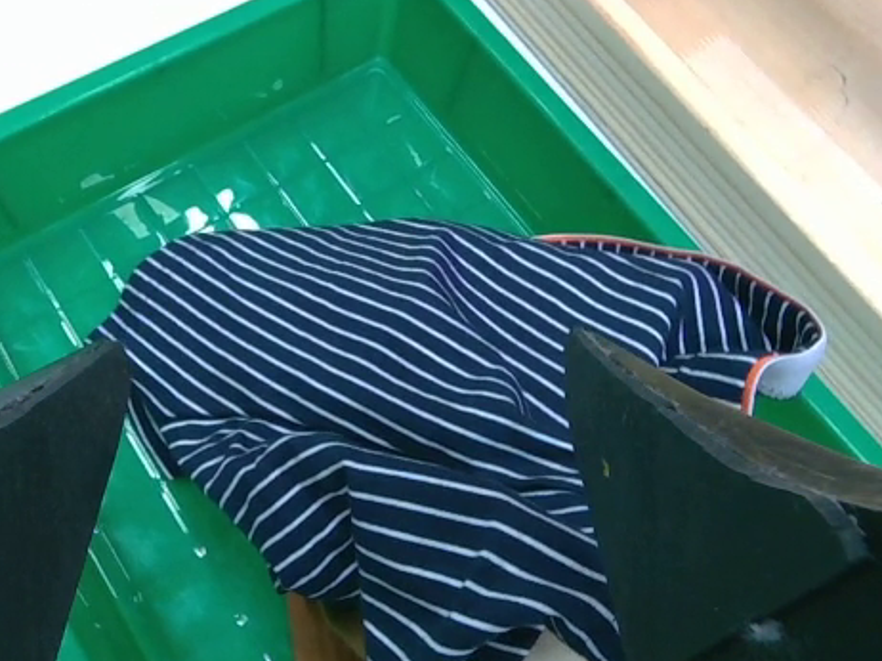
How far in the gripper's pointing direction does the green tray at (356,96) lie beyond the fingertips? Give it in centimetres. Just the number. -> 20.3
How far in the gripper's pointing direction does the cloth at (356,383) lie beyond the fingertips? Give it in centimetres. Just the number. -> 3.1
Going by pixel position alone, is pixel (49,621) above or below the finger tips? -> below
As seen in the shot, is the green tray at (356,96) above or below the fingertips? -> above
